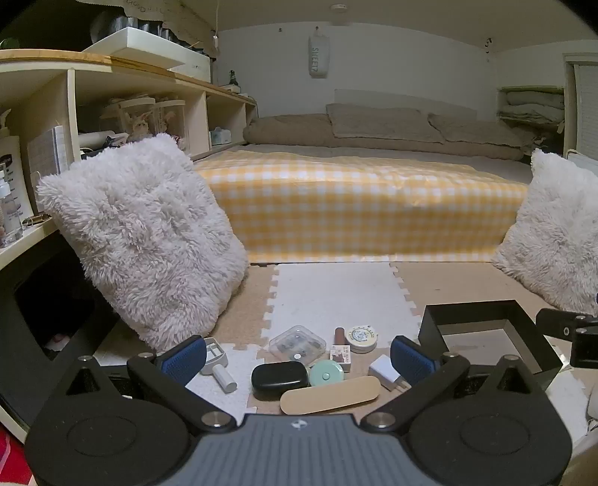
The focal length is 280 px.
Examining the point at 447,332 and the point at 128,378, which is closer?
the point at 128,378

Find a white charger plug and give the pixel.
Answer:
[385, 371]

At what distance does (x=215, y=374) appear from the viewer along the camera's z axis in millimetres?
387

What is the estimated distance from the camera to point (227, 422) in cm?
6.0

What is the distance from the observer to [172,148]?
0.50 m

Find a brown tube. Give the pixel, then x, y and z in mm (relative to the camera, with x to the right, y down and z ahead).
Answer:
[339, 334], at (69, 102, 455)

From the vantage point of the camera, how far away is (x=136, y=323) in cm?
37.2

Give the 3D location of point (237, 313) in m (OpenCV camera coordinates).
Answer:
(-0.119, 0.080, 0.537)

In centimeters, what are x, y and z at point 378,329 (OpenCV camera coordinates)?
(14.5, 10.1, 48.1)

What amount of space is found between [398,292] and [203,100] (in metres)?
0.95

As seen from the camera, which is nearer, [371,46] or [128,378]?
[128,378]

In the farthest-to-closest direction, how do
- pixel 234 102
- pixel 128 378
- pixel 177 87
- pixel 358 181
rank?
pixel 234 102 > pixel 177 87 > pixel 358 181 > pixel 128 378

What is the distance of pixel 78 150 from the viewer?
12.99 inches

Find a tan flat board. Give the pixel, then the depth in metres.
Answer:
(331, 399), 0.345 metres

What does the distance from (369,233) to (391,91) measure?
1.67 metres

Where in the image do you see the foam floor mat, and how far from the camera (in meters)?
[336,294], 0.583 meters

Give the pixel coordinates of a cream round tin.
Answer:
(361, 338)

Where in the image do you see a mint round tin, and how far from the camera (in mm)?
(326, 374), 374 mm

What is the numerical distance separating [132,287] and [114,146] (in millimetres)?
400

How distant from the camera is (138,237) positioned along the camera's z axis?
0.36m

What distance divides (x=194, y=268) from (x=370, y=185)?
40.6 cm

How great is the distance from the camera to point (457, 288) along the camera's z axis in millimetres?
575

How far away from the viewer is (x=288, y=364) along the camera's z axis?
38.7 cm
